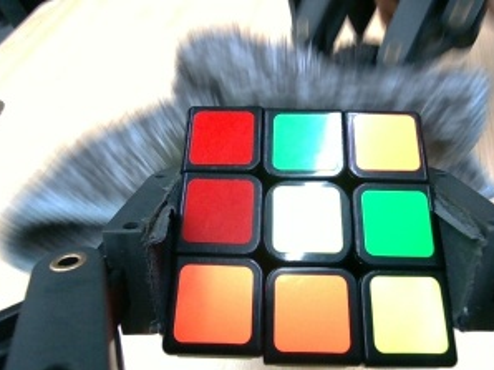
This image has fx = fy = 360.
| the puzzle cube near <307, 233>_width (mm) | 64 |
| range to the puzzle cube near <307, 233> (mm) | 88 |
